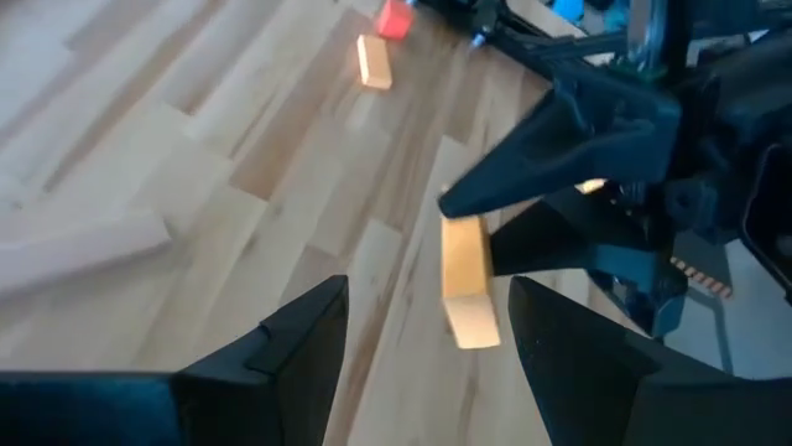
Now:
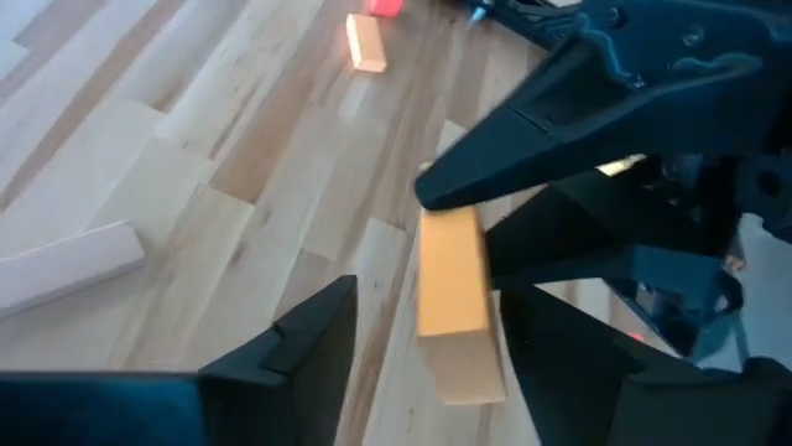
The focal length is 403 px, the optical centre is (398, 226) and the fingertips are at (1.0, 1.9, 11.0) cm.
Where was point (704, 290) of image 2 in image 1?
[651, 278]
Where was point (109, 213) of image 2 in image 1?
[140, 201]
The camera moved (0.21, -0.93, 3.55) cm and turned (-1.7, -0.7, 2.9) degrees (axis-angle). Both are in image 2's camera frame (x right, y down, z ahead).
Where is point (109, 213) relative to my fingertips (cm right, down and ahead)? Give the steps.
Match in image 1: (140, 201)
Lens distortion: small
Corrected for the turn = (140, 201) rotated by (1.7, 0.7, -2.9) degrees = (145, 202)
Shift in x = 145 − 109 = 36 px
Pixels from centre = 145 − 398 = -253 px
Depth = (focal length × move right − pixels from centre × move ahead) / shift = (403 × 0.21 − (-253) × 3.55) / 36 = (84.63 − (-898.15)) / 36 = 982.78 / 36 = 27.3 cm
Right of the camera ≈ -19.9 cm
Down from the camera ≈ -0.9 cm
Offset = (right, down, depth) − fingertips = (-19.9, -0.9, 27.3) − (1.0, 1.9, 11.0) = (-20.9, -2.8, 16.3) cm
Would the fingertips close on that exact spot? no
